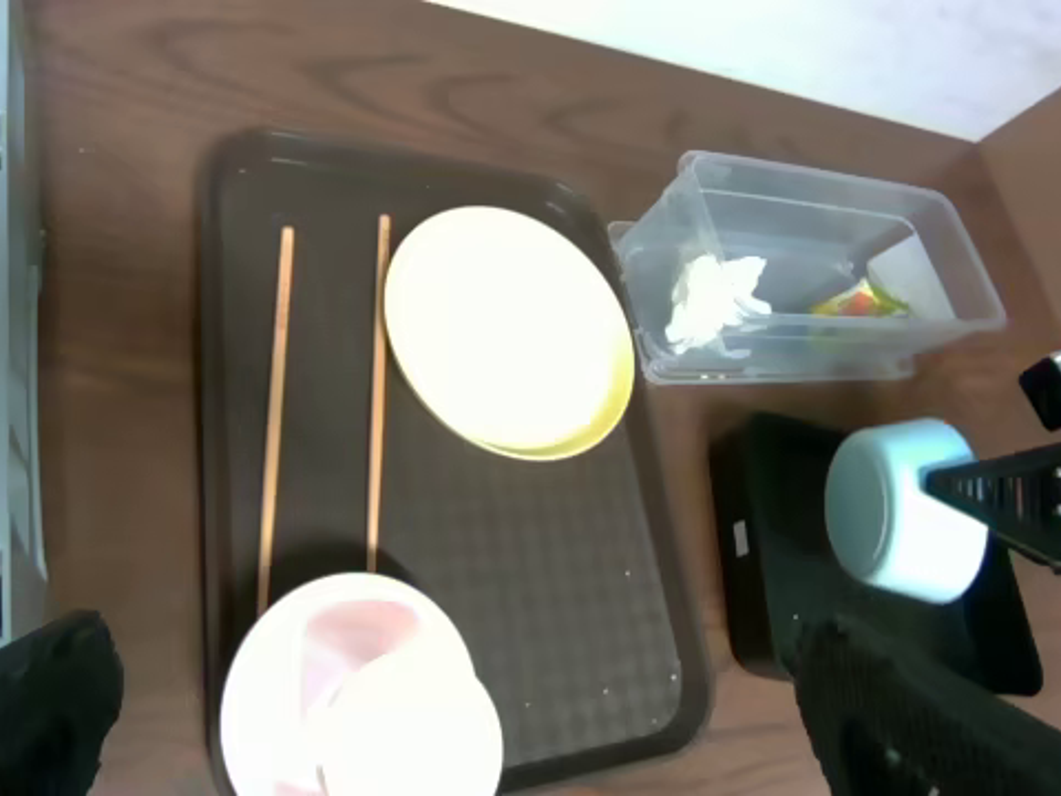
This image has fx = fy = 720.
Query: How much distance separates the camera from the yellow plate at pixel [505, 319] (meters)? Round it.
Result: 0.49 meters
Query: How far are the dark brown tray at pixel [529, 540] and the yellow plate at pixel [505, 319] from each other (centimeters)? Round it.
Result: 15 centimeters
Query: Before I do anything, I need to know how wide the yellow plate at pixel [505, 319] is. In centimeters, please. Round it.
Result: 18 centimeters
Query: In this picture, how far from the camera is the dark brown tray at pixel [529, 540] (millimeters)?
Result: 444 millimeters
